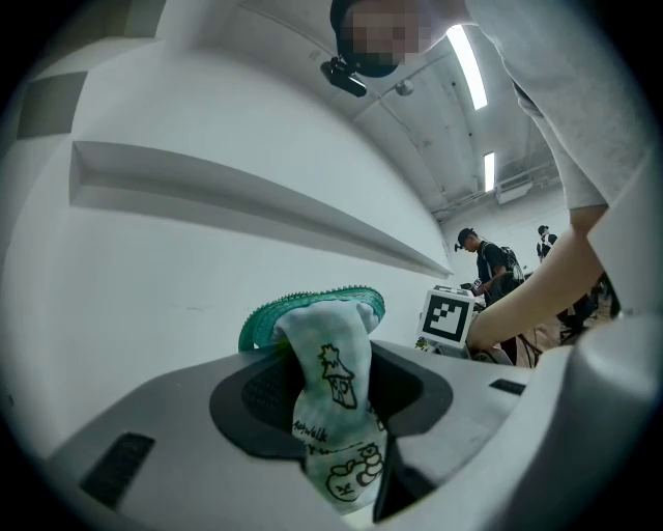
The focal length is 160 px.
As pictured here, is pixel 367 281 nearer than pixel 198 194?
No

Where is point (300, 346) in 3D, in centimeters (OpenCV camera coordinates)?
(-1.8, 4.9, 8.5)

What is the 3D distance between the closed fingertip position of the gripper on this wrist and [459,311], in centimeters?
17.1

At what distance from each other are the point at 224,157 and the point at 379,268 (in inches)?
45.10

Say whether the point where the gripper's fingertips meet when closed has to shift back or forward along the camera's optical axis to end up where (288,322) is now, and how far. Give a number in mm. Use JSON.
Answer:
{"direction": "back", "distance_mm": 21}

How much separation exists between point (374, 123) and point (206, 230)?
232.2 cm

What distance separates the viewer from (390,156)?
2148 mm

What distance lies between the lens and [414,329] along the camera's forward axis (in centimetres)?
139.6

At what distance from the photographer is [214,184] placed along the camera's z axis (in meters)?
0.468

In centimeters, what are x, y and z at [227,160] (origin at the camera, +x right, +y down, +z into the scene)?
(-35.0, -35.2, 41.6)

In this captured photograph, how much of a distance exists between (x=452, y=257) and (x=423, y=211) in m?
2.307

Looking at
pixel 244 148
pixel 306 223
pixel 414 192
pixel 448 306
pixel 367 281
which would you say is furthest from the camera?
pixel 414 192

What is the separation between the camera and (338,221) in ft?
2.827

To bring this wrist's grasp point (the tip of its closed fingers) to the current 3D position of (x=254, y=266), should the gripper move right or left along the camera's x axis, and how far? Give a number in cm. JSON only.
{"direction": "left", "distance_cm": 29.9}

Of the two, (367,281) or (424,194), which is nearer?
(367,281)

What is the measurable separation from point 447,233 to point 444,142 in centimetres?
297.3

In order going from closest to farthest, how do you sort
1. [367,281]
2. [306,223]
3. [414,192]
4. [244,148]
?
[244,148]
[306,223]
[367,281]
[414,192]

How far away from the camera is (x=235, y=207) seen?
21.97 inches

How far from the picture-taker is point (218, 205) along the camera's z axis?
0.510 meters

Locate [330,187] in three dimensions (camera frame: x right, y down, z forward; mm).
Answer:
(1, -403, 770)

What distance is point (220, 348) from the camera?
0.405m

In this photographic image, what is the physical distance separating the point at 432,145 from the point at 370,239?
2610 mm

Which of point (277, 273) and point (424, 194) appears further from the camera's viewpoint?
point (424, 194)

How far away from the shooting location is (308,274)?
71.9 cm

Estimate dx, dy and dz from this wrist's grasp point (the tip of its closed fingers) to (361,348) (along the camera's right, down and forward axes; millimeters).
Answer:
(9, -5, -27)

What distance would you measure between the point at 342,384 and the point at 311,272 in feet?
2.183

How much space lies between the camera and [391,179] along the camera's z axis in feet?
5.621
